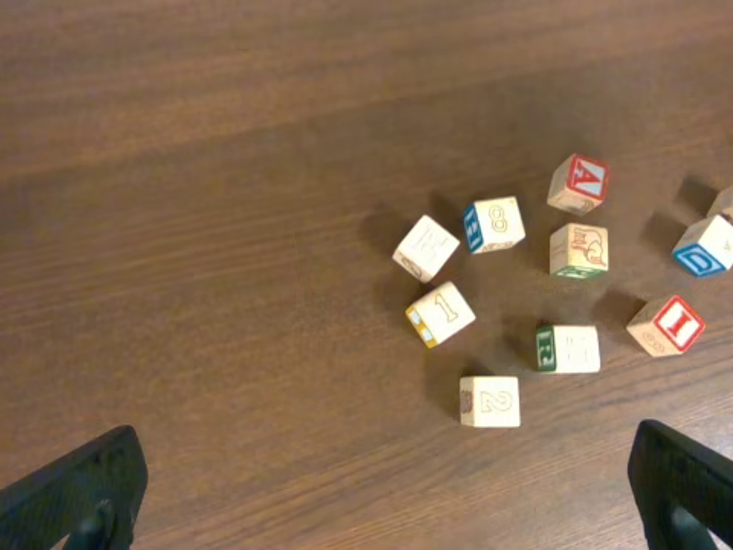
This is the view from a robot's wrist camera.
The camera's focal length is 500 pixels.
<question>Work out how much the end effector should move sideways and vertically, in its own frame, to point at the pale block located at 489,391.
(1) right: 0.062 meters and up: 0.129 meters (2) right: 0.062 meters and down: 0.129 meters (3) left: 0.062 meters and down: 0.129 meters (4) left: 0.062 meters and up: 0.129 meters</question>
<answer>2</answer>
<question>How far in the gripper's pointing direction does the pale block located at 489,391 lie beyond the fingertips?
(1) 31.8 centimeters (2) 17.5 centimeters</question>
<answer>2</answer>
